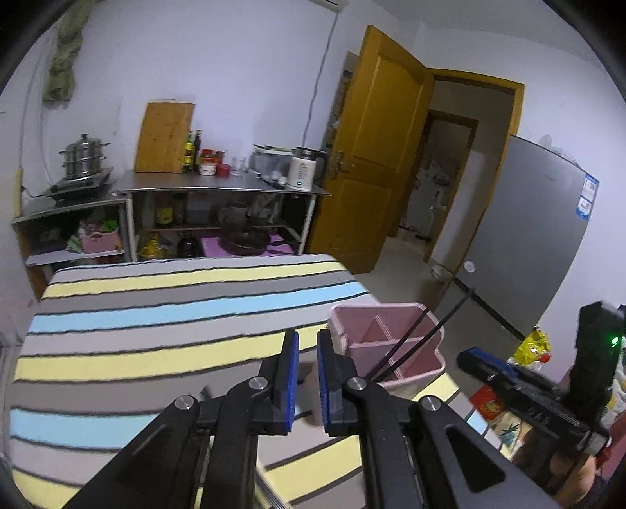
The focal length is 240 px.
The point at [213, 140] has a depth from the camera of 1.25 metres.
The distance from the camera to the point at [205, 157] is 1.24 metres.
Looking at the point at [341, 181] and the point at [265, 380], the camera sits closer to the point at [265, 380].
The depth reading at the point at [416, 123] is 1.50 metres.
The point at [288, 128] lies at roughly 1.44 metres from the camera.
